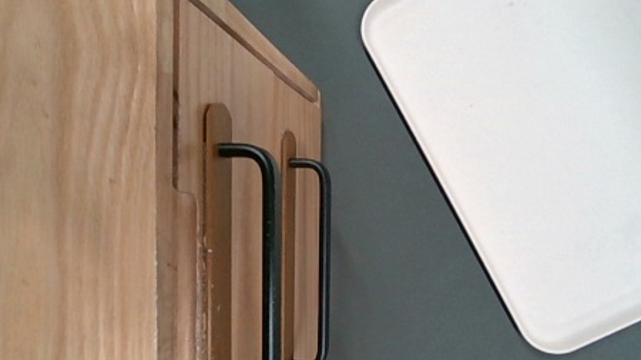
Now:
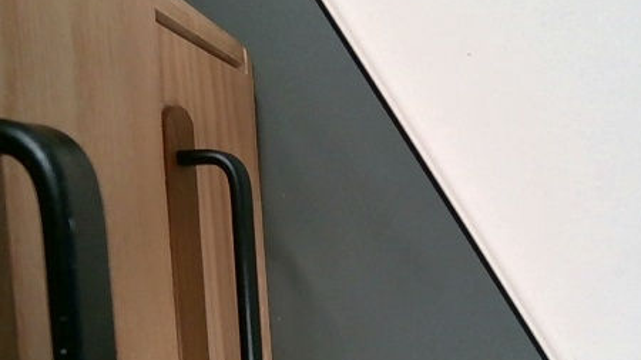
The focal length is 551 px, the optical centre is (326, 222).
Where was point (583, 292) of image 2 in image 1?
[537, 270]
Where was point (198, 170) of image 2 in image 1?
[297, 170]
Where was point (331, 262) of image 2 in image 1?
[366, 240]
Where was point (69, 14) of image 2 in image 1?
[259, 86]
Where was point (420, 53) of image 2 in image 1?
[438, 102]
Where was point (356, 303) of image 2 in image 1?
[382, 269]
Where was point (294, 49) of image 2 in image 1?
[351, 92]
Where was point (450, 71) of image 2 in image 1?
[457, 116]
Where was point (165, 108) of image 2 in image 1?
[284, 133]
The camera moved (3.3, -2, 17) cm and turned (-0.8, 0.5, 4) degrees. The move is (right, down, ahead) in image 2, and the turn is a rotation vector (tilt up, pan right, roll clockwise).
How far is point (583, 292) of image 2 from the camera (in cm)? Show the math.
In image 1: (537, 270)
Lens distortion: small
With the camera's turn undone = (537, 270) rotated by (0.8, -0.5, -4) degrees = (534, 248)
Disparity in x = 534 - 583 = -49 px
Pixels from centre = 534 - 326 = 208 px
Depth = (focal length * move right - pixels from centre * move ahead) / disparity = (551 * 3.3 - 208 * 17) / (-49) = (1818.3 - 3536) / (-49) = -1717.7 / (-49) = 35.1 cm
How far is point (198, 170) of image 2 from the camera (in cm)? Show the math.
In image 1: (297, 170)
Lens distortion: small
With the camera's turn undone = (297, 170) rotated by (0.8, -0.5, -4) degrees = (288, 165)
Disparity in x = 288 - 198 = 90 px
Pixels from centre = 288 - 326 = -38 px
Depth = (focal length * move right - pixels from centre * move ahead) / disparity = (551 * 3.3 - (-38) * 17) / 90 = (1818.3 - (-646)) / 90 = 2464.3 / 90 = 27.4 cm
